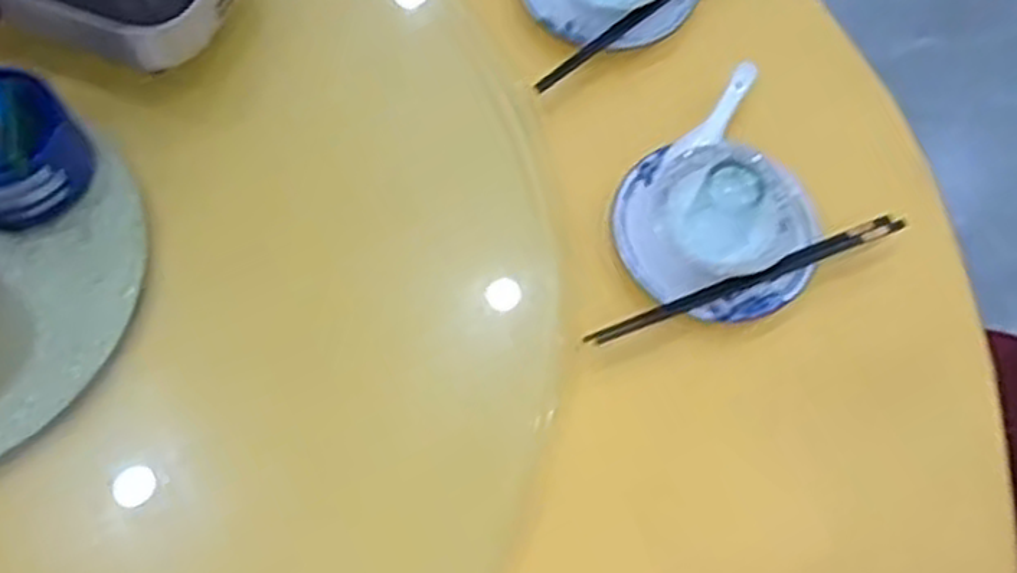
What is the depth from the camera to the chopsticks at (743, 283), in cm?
73.7
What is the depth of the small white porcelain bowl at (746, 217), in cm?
74.0
